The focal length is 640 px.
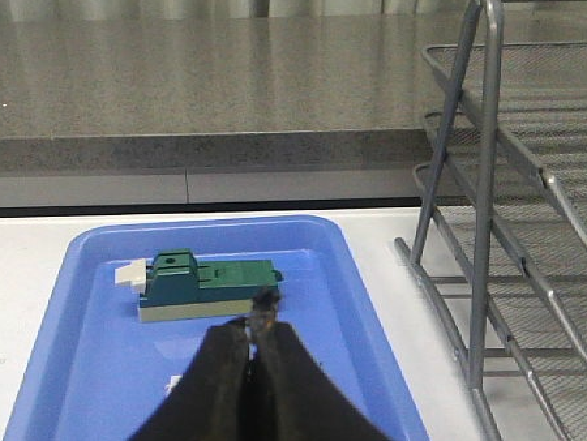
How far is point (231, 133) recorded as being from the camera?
673mm

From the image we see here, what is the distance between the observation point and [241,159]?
27.19 inches

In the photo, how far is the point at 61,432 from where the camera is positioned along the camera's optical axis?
1.412ft

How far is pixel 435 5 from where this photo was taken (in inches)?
47.49

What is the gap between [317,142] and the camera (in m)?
0.685

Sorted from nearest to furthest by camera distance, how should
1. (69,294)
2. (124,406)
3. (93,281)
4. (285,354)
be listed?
1. (285,354)
2. (124,406)
3. (69,294)
4. (93,281)

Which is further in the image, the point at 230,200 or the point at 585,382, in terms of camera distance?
the point at 230,200

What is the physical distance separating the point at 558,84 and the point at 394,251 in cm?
21.2

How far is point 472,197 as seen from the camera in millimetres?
473

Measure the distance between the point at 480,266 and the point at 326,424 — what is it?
1.234 ft

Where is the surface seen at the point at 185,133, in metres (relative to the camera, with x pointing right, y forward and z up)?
(-0.114, 0.672, 0.092)

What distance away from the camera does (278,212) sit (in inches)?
28.37

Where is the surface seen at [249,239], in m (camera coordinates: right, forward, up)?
(-0.044, 0.637, -0.019)

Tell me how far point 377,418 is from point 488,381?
0.337ft

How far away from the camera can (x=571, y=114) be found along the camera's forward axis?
533 mm

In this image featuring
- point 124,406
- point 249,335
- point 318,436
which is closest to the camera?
point 318,436

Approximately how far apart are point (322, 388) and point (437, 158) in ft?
1.500

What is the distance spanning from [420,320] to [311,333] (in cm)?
9.6

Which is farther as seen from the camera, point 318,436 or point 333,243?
point 333,243

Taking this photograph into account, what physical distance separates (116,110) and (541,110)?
455 mm

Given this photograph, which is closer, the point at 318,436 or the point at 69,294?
the point at 318,436

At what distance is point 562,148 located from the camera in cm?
47.4

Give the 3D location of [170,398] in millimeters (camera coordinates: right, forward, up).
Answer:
(-18, 91, -26)
